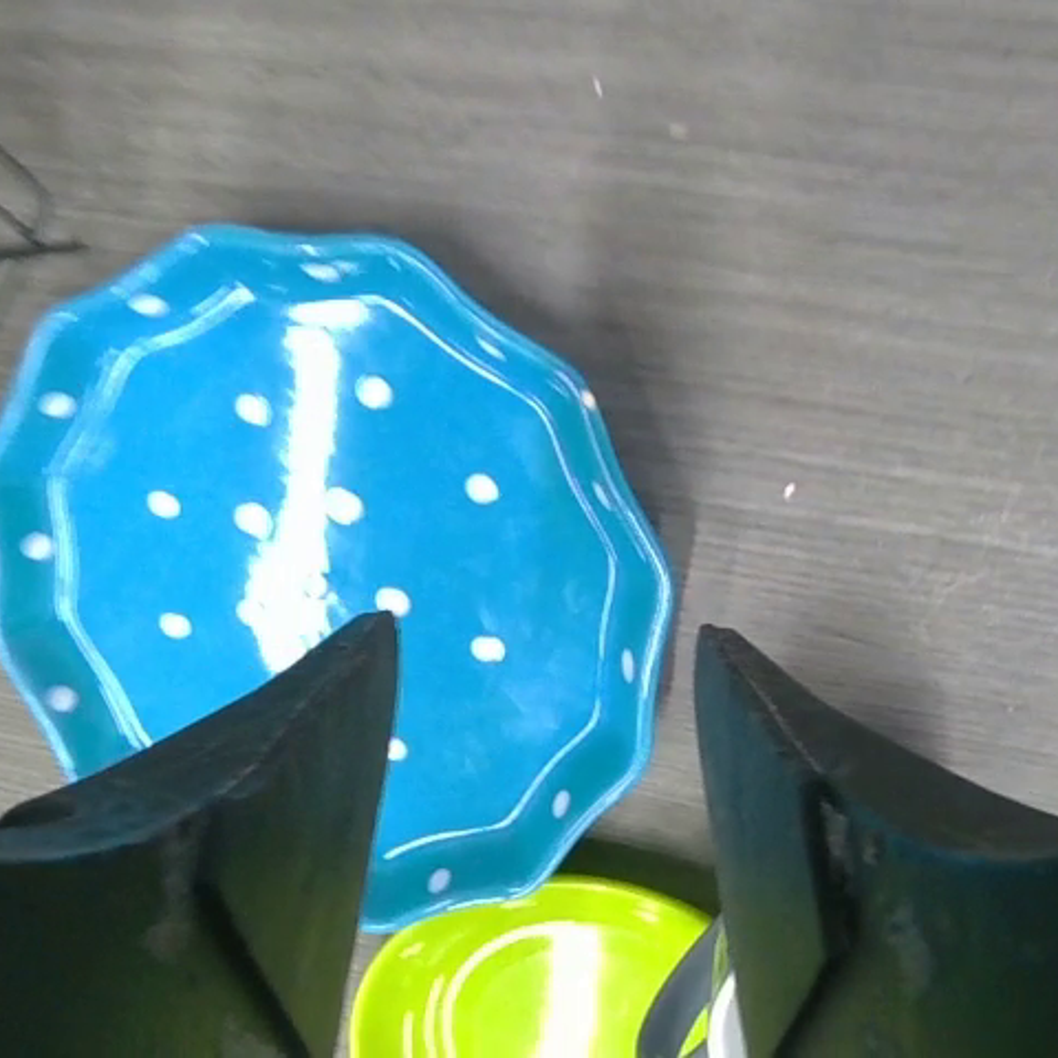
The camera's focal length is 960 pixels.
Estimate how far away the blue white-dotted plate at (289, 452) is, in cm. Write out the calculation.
True size ≈ 18.9 cm
Edge pixels: (12, 394), (652, 722)
Size in pixels = √((652 - 12)² + (722 - 394)²) = 719 px
Distance = focal length × true size / size in pixels = 960 × 18.9 / 719 = 25.2 cm
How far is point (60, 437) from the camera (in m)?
0.262
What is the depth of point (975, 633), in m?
0.243
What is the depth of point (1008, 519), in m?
0.233
